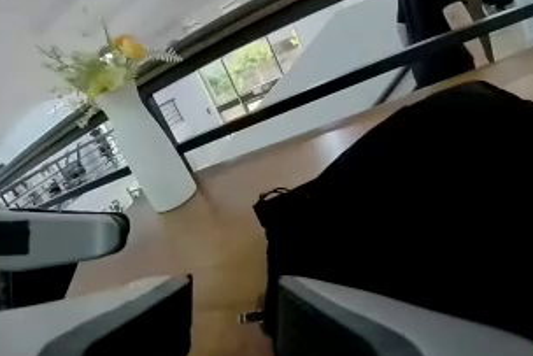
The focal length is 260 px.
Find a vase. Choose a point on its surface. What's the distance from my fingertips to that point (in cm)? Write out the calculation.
Where the fingertips would meet: at (217, 274), depth: about 10.7 cm
Vase: at (144, 144), depth: about 46.5 cm
Forward = object depth - fingertip depth = 46.5 - 10.7 = 35.8 cm
Right of the fingertips: about -15.4 cm
Down from the fingertips: about -6.2 cm
Total distance = sqrt(forward^2 + right^2 + down^2) = sqrt(35.8^2 + (-15.4)^2 + (-6.2)^2) = 39.5 cm
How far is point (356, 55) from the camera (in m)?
1.784
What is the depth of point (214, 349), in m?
0.182
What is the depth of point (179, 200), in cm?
48.3
